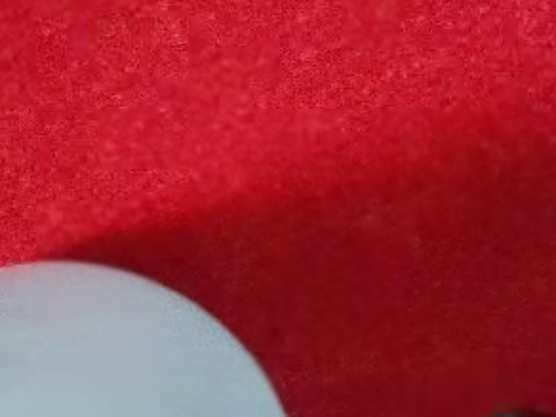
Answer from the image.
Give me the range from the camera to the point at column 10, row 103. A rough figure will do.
Approx. 0.18 m.
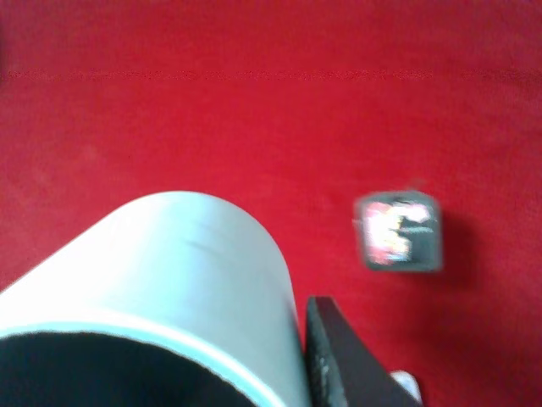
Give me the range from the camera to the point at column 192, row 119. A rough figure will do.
Approx. 0.38 m.
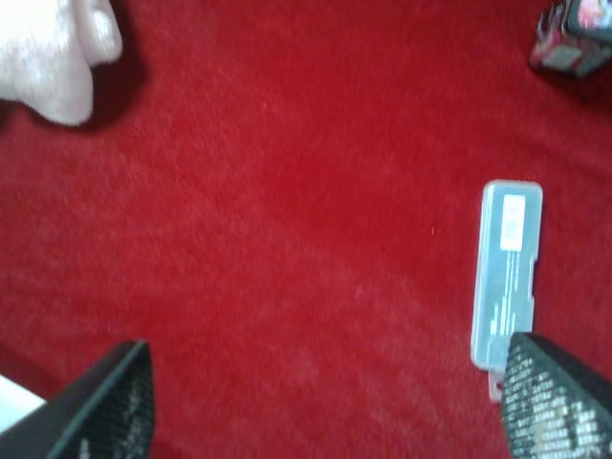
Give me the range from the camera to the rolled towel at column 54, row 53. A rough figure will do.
Approx. 0.36 m.
